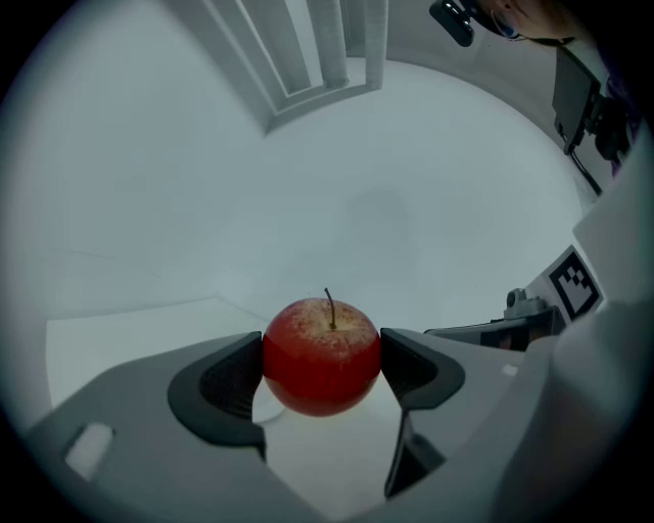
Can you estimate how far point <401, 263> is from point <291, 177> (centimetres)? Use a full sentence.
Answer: Measured point to point, point <291, 177> and point <401, 263> are 54.3 cm apart.
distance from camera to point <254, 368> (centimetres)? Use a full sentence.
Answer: Seen from the camera, point <254, 368> lies at a depth of 6.5 cm.
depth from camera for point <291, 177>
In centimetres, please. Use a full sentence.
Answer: Point <291, 177> lies at roughly 58.6 cm from the camera.
